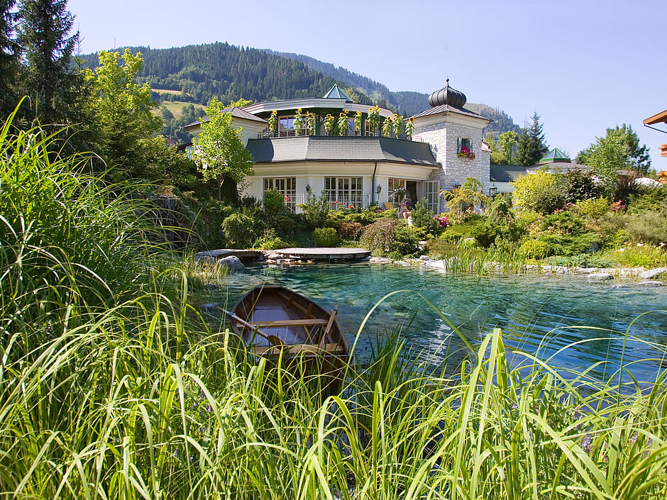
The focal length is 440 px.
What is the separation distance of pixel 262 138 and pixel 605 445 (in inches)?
970

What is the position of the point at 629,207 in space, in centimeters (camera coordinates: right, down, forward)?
(1137, -164, 1695)

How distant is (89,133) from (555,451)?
12539 millimetres

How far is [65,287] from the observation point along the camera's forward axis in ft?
7.09

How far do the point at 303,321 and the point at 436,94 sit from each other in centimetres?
2674

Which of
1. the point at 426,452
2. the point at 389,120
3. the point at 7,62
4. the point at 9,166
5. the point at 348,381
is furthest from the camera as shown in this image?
the point at 389,120

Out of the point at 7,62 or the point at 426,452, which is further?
the point at 7,62

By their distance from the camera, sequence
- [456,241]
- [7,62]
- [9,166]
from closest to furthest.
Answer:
[9,166], [7,62], [456,241]

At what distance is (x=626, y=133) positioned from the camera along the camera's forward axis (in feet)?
136

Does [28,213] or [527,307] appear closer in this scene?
[28,213]

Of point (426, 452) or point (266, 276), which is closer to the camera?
point (426, 452)

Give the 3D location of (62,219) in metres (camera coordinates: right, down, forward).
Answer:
(-1.47, -0.16, 2.38)

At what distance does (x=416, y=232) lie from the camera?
17969 mm

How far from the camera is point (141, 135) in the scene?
18281 mm

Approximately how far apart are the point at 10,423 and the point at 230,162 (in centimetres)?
1957

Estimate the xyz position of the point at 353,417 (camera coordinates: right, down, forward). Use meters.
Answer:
(0.16, 1.34, 3.52)

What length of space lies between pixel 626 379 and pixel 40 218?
19.2 ft

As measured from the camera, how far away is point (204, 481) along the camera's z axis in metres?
1.56

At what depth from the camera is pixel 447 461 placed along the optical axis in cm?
194

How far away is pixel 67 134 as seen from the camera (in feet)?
29.1

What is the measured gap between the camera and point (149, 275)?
288cm

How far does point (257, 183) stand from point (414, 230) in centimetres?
1105

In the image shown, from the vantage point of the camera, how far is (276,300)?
7.11m
